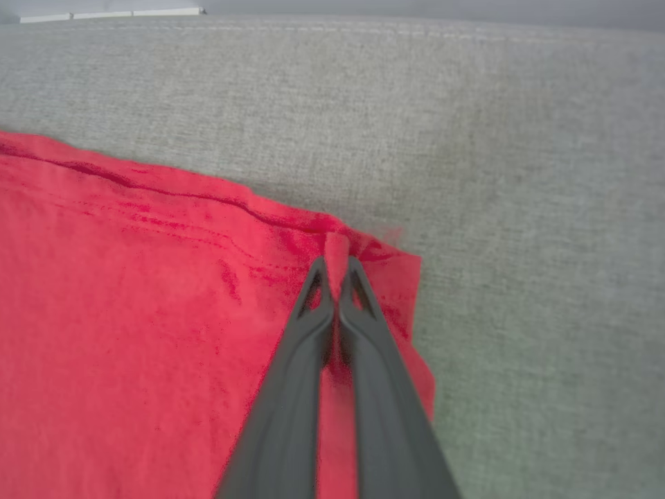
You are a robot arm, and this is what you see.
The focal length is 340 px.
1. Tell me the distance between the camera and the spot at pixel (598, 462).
125 mm or so.
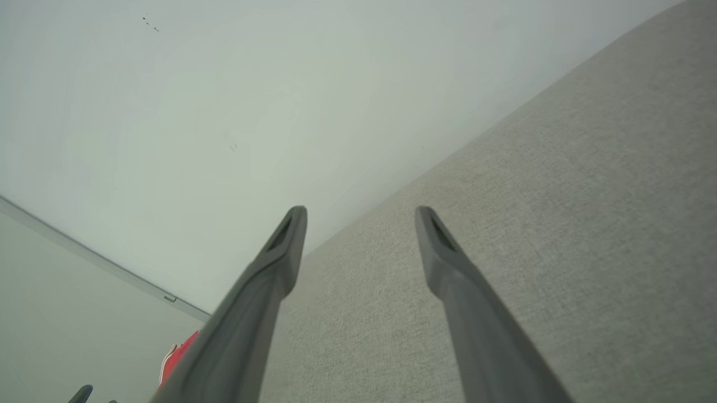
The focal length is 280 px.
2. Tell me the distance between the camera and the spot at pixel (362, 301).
312 mm or so.
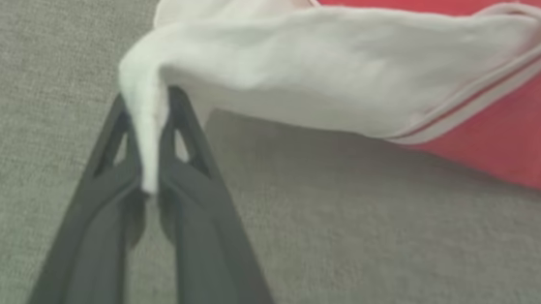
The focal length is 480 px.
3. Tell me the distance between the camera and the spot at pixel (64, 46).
194 mm or so.
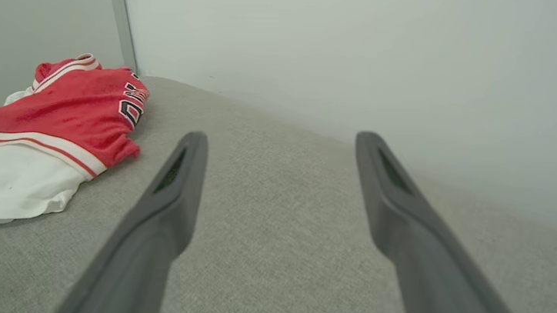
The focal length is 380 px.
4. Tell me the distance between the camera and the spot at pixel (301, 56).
624 mm or so.
